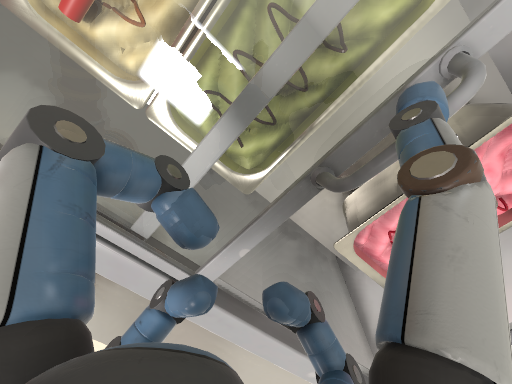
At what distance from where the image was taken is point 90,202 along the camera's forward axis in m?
0.068

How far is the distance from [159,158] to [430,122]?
0.372ft

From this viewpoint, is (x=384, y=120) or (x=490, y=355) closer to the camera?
(x=490, y=355)

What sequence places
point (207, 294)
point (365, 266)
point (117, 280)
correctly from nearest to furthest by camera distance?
1. point (207, 294)
2. point (117, 280)
3. point (365, 266)

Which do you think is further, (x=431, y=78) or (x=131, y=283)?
(x=131, y=283)

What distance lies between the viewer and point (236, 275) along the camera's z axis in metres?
0.340

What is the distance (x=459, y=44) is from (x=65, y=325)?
24.5cm

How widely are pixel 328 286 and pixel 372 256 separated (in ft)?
0.542

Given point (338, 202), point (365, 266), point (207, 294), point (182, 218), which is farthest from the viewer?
point (338, 202)

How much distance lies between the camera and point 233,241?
0.820 ft

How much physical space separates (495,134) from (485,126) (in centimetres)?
2.9

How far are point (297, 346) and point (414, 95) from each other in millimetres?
356

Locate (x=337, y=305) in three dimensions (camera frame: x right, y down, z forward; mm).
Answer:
(168, 233, 495)

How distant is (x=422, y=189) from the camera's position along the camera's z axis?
0.073 metres

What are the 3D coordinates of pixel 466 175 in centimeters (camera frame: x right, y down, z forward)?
(5.9, -0.5, 6.7)

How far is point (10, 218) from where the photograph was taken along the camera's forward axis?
0.171 feet

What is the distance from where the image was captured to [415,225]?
0.065m

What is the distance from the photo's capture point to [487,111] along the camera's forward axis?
32.6cm

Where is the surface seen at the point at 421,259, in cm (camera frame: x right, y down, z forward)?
(4.0, 1.6, 5.8)

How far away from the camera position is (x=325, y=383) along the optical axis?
0.424 ft

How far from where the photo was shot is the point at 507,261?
0.394 m

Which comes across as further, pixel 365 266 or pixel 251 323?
pixel 365 266
